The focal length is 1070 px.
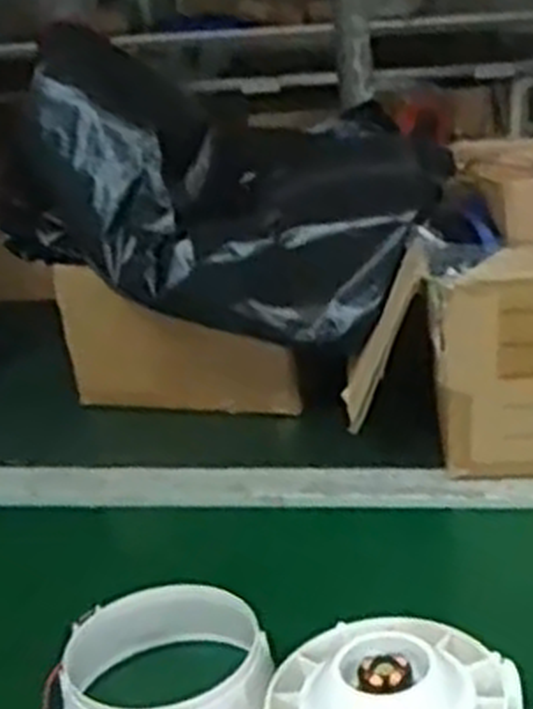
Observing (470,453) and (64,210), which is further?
(64,210)

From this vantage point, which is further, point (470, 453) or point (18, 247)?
point (18, 247)

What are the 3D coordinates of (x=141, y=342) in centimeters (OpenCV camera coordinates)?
(-11.1, -1.1, 98.3)

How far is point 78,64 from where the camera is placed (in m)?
0.885

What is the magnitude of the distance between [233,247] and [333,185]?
4.49 inches

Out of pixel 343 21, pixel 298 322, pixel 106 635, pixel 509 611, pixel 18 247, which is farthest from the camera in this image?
pixel 343 21

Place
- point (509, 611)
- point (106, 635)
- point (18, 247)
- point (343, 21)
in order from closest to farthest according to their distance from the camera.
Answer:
1. point (106, 635)
2. point (509, 611)
3. point (18, 247)
4. point (343, 21)

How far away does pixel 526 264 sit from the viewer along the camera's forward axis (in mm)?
741

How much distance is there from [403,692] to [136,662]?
0.196 meters

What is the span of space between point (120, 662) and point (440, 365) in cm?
31.6

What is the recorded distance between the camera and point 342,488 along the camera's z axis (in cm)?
85.2

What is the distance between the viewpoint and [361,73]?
2.474m

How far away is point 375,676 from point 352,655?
0.069 feet

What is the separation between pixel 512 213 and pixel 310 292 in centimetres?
19.2

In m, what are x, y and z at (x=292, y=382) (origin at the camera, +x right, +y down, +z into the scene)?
(0.024, 0.025, 0.971)

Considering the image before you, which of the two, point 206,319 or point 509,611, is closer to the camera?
point 509,611

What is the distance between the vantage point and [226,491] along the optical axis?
0.864 m

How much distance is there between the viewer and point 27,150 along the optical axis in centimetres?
92.3

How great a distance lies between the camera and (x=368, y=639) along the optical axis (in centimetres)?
58.8

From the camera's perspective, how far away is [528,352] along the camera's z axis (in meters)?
0.775

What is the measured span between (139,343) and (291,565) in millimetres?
272

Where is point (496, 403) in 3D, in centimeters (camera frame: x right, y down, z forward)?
(17.3, 3.7, 79.3)

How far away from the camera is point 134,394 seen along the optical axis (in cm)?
102.3
